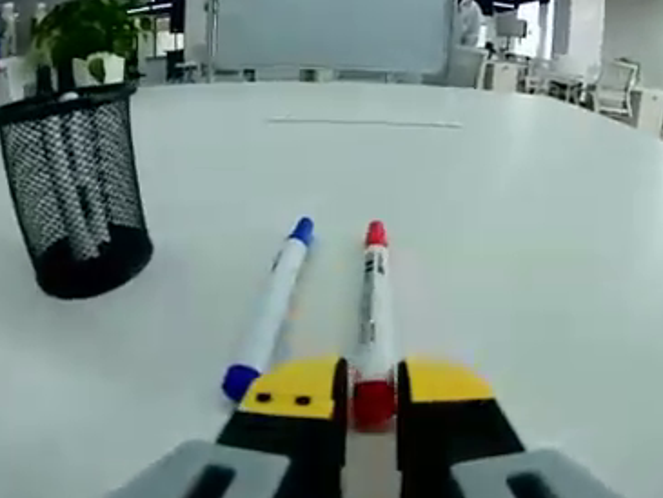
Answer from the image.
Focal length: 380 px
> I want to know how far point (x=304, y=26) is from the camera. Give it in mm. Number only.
1198
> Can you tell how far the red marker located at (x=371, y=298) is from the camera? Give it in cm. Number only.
15.9
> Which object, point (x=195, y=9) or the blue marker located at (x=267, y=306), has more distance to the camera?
point (x=195, y=9)
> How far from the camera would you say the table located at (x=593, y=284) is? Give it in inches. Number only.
6.8
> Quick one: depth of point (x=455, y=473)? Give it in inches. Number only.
2.2
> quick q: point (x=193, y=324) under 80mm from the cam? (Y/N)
N
